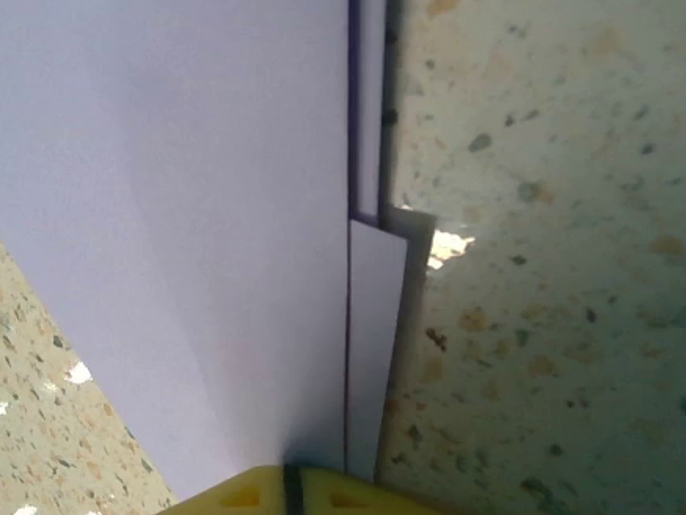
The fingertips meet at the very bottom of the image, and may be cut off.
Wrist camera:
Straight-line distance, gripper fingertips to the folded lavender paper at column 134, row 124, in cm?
Roughly 6.0 cm
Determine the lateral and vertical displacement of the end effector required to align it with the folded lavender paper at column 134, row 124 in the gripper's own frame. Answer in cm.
2.3 cm left / 5.3 cm up
